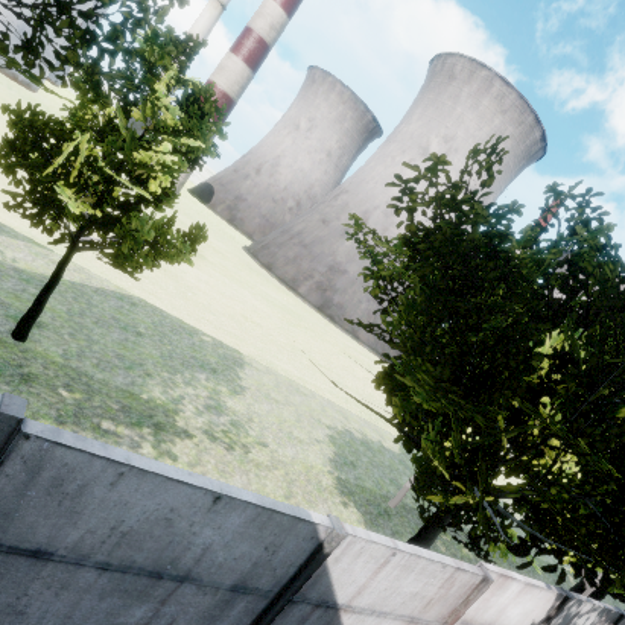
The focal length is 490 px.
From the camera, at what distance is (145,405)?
13.2 m

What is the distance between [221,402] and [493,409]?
437 inches

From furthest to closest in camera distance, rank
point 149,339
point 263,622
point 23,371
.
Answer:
point 149,339, point 23,371, point 263,622

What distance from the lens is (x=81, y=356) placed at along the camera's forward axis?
13497 mm

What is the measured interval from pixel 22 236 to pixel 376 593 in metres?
18.7

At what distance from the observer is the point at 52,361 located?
12365mm

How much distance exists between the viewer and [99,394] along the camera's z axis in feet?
40.2

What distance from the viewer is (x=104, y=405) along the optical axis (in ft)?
39.1

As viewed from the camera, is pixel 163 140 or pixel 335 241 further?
pixel 335 241

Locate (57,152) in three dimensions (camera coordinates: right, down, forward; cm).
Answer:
(-471, -291, 1027)

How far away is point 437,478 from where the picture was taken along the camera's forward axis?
8996 mm

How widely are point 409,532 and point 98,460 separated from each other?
51.1 feet

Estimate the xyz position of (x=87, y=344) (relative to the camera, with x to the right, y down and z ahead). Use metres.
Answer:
(-6.15, 0.99, 14.39)

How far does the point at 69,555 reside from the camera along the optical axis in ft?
12.0

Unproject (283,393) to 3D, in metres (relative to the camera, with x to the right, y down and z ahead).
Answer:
(-1.24, 3.80, 22.43)

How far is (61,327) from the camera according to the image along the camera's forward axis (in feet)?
47.1

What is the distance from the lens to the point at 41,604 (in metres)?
3.74

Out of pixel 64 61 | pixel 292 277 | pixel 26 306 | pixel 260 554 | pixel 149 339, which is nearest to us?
pixel 260 554

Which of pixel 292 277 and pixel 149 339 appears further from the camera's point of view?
pixel 292 277

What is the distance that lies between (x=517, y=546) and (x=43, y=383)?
10247 mm

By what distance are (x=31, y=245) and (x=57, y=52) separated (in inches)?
529

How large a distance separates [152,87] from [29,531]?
951 centimetres

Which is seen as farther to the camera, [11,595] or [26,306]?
[26,306]
